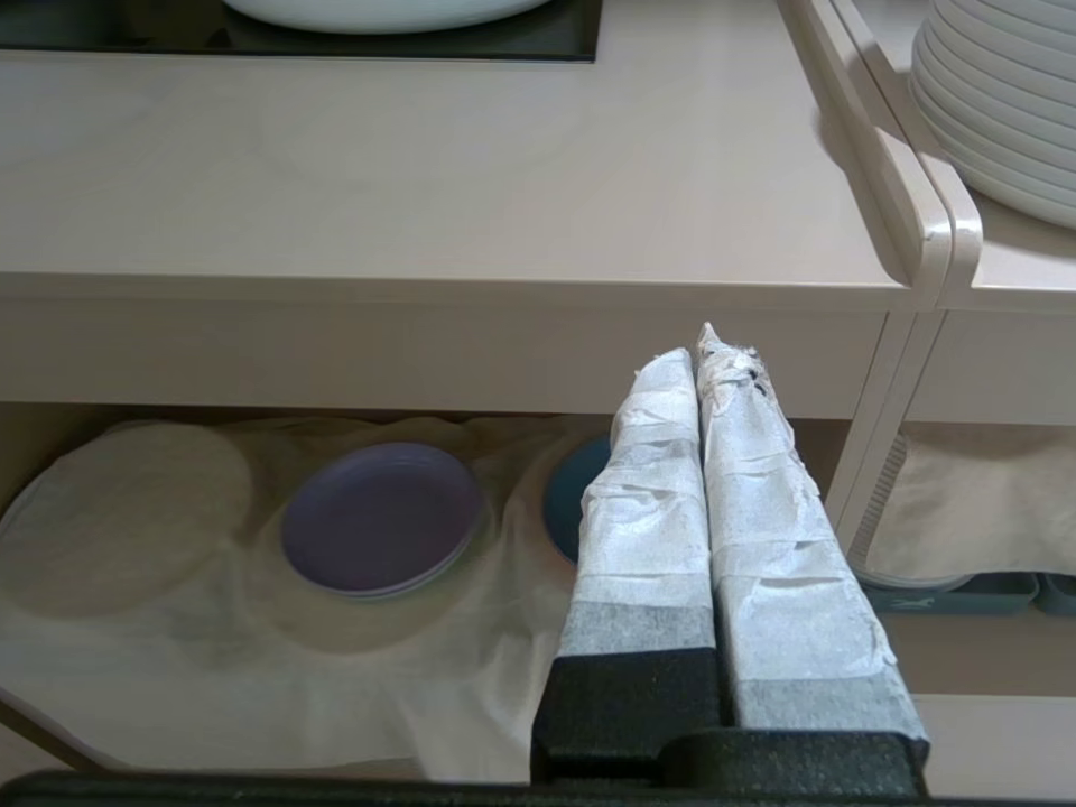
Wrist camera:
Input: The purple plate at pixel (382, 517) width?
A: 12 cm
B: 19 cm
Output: B: 19 cm
